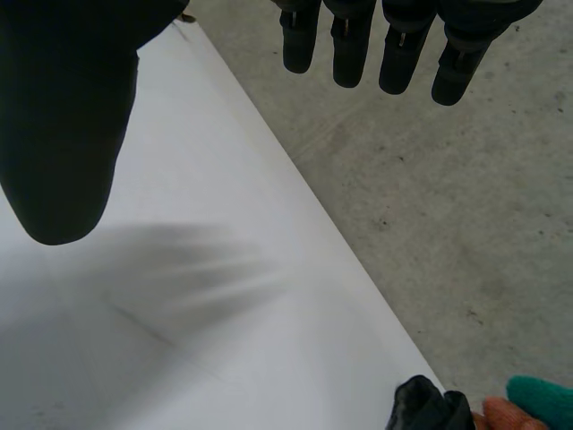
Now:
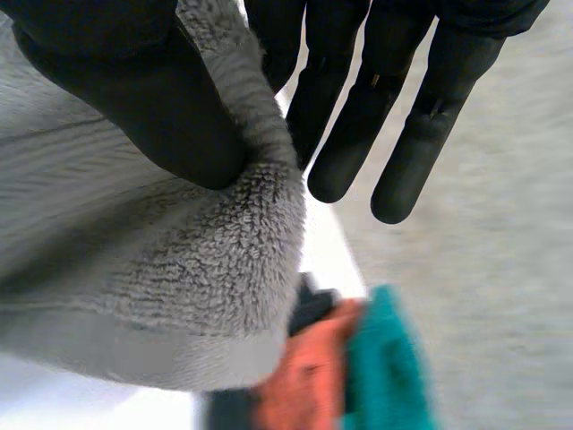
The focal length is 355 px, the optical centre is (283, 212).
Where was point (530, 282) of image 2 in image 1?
out of view
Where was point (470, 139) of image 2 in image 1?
[520, 206]
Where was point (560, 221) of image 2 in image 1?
out of view
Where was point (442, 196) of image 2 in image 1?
[508, 267]
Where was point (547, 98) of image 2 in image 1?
out of view
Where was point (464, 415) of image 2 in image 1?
out of view
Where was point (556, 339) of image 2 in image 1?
out of view
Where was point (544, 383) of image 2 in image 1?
out of view
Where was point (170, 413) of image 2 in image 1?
out of view
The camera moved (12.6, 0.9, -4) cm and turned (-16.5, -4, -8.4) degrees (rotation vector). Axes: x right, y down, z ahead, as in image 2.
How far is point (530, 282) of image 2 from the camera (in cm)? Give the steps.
In image 1: out of view, so can't triangulate
Depth by eye ≈ 53.2 cm
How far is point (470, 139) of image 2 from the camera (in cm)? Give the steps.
In image 1: (520, 206)
Lens distortion: small
With the camera's turn undone = (520, 206) rotated by (16.5, 4, 8.4) degrees = (573, 138)
Disparity in x = 573 - 470 = 103 px
Pixels from centre = 573 - 283 = 290 px
Depth = (focal length · move right - pixels from centre · move ahead) / disparity = (355 · 12.6 - 290 · (-4)) / 103 = (4473 - (-1160)) / 103 = 5633 / 103 = 54.7 cm
